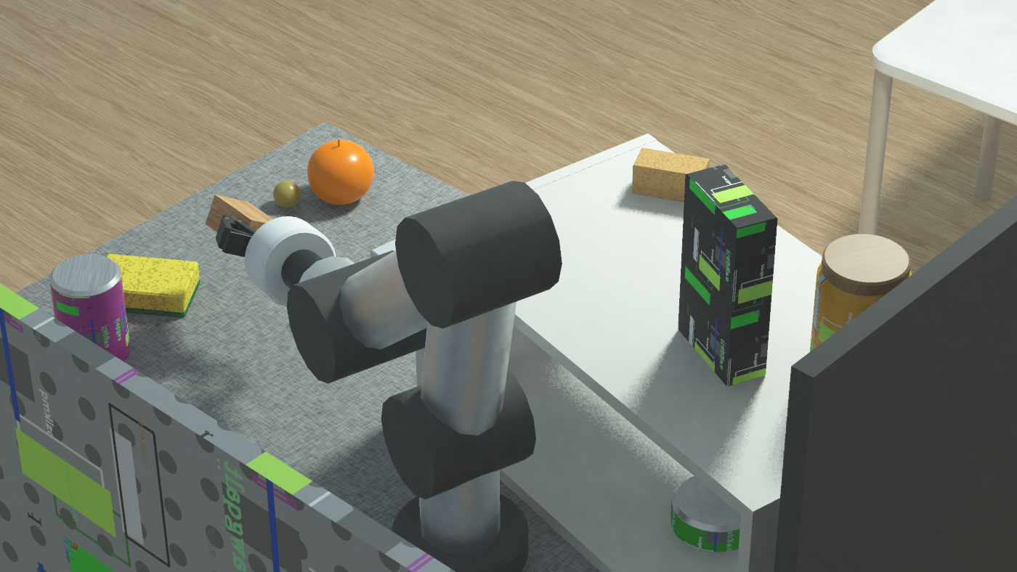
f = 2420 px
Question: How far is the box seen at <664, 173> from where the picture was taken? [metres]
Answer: 2.40

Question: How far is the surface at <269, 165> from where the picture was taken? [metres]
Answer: 2.88

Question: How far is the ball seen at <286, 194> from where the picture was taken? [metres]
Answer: 2.79

